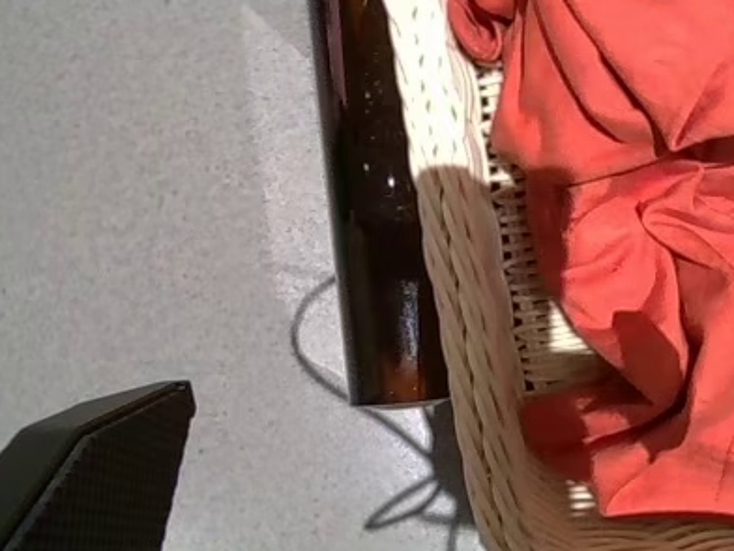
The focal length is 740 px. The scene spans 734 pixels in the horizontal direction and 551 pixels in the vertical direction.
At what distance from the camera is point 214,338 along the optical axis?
61.0cm

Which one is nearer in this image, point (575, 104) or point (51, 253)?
point (575, 104)

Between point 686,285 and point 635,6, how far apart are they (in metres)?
0.09

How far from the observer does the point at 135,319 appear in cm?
60.3

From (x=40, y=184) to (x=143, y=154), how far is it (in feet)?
0.30

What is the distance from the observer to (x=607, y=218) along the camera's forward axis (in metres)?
0.23

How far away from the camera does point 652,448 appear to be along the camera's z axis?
0.751 ft

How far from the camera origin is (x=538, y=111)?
0.724 ft

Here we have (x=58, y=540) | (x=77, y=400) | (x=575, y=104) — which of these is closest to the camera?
(x=58, y=540)

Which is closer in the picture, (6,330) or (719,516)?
(719,516)

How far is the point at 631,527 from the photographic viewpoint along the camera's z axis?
224mm

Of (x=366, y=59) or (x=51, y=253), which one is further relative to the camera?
(x=51, y=253)

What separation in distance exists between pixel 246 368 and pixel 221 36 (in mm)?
266

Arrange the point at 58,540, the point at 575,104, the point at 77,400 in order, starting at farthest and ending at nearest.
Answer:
the point at 77,400, the point at 575,104, the point at 58,540

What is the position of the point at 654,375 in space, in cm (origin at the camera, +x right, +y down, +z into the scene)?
(9.3, 3.2, 22.9)

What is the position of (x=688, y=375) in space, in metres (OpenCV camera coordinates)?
(0.103, 0.032, 0.228)

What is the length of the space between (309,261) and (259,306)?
0.06m

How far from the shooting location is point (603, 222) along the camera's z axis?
0.23 m

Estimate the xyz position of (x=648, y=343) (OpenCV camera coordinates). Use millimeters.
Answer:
(90, 22, 229)

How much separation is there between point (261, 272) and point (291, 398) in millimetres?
106

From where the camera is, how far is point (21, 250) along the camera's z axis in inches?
24.40

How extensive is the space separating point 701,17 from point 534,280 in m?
0.10

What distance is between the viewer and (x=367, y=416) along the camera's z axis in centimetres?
60.5
